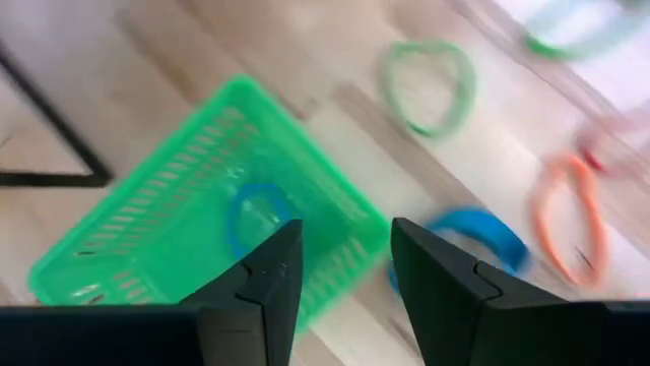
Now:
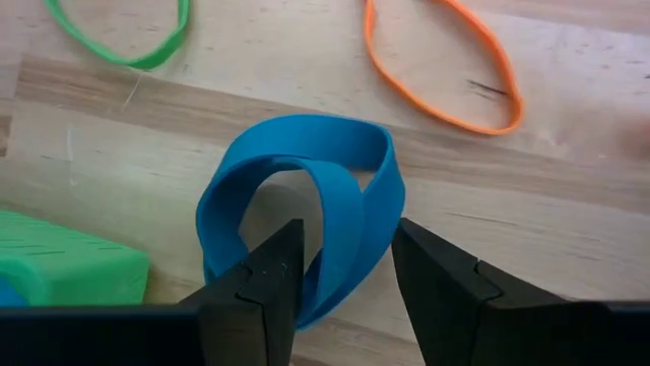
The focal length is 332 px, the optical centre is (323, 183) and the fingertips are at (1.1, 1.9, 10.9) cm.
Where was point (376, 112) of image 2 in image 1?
[522, 235]
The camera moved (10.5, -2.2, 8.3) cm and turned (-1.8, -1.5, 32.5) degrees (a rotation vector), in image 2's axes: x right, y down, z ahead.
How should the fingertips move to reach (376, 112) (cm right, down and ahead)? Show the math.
In image 1: (522, 235)
Lens distortion: small
Without the rotation = (522, 235) rotated by (1.8, 1.5, -32.5) degrees = (528, 106)
Parallax in x = 528 - 376 = 152 px
Pixels from centre = 528 - 323 = 205 px
Depth = (focal length * move right - pixels from centre * move ahead) / parallax = (332 * 10.5 - 205 * 8.3) / 152 = (3486 - 1701.5) / 152 = 1784.5 / 152 = 11.7 cm
Right of the camera = (x - centre x) * depth / focal length = (376 - 323) * 11.7 / 332 = 1.9 cm
Down from the camera = (y - centre y) * depth / focal length = (112 - 183) * 11.7 / 332 = -2.5 cm
From the fingertips = (right, down, depth) - fingertips = (1.9, -2.5, 11.7) - (1.1, 1.9, 10.9) = (0.8, -4.4, 0.8) cm
Between the fingers? no
